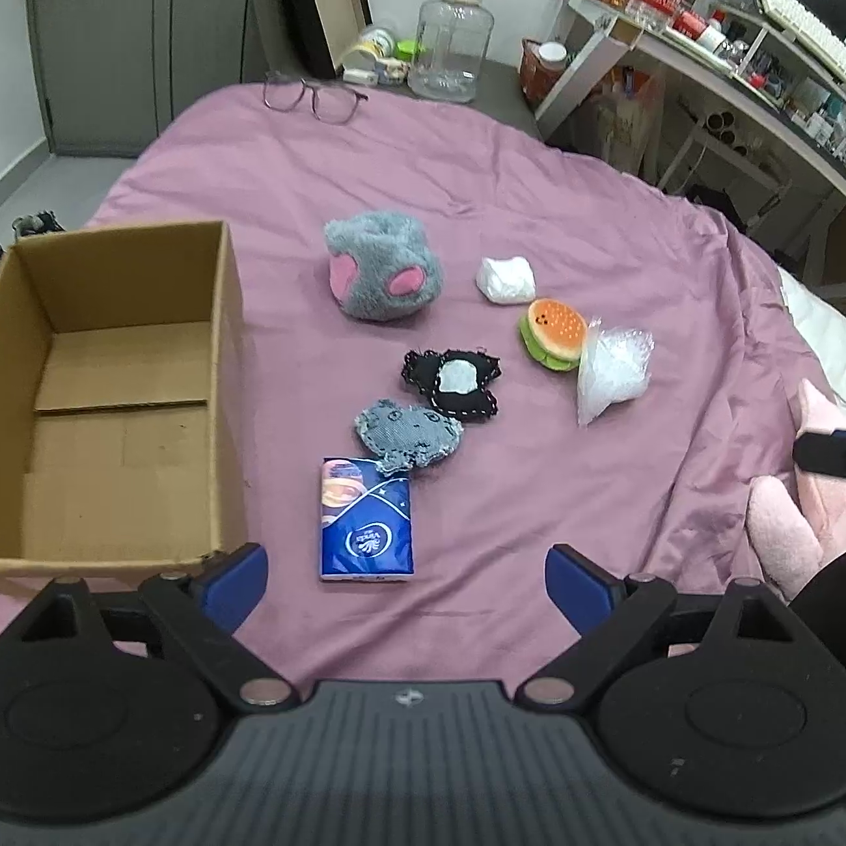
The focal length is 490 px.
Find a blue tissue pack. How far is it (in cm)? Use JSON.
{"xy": [366, 521], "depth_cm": 26.7}
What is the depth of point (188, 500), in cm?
26.5
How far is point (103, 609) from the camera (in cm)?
7.8
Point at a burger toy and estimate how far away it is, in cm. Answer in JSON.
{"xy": [553, 332], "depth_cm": 34.3}
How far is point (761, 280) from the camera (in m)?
0.526
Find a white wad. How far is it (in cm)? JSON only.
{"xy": [505, 278], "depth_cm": 37.5}
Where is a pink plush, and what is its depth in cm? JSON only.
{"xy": [804, 521], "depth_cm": 31.9}
